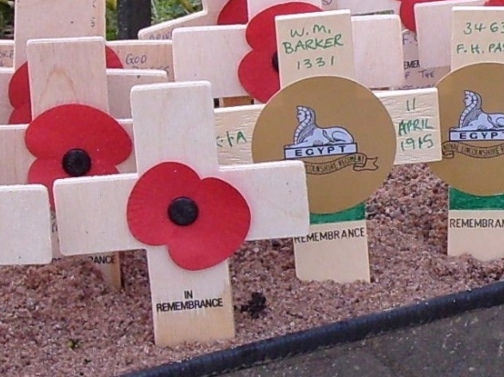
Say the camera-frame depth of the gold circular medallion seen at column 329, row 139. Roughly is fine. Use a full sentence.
The gold circular medallion seen at column 329, row 139 sits 54 centimetres from the camera.
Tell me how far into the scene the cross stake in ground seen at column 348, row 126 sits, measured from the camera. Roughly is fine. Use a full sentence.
The depth of the cross stake in ground seen at column 348, row 126 is 54 centimetres.
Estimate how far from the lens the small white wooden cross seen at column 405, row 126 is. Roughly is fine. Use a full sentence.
The camera sees the small white wooden cross seen at column 405, row 126 at a depth of 55 centimetres.
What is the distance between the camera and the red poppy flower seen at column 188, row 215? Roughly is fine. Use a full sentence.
The camera sees the red poppy flower seen at column 188, row 215 at a depth of 52 centimetres.
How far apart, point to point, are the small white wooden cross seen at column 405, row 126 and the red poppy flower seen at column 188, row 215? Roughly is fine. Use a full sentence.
The estimated distance from the red poppy flower seen at column 188, row 215 to the small white wooden cross seen at column 405, row 126 is 8 centimetres.
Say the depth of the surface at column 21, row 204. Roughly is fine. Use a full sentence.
The camera is separated from the surface at column 21, row 204 by 50 centimetres.
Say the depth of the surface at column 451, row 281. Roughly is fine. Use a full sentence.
From the lens, the surface at column 451, row 281 is about 56 centimetres away.
